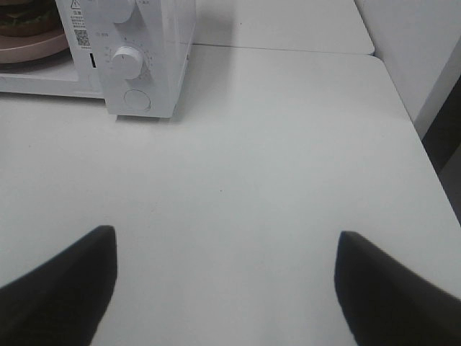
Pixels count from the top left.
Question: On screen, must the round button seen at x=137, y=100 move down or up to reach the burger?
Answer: up

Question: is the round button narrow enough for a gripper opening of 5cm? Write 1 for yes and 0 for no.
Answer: 1

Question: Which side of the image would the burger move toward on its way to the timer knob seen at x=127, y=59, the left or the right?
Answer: right

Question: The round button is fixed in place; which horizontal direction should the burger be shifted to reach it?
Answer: right

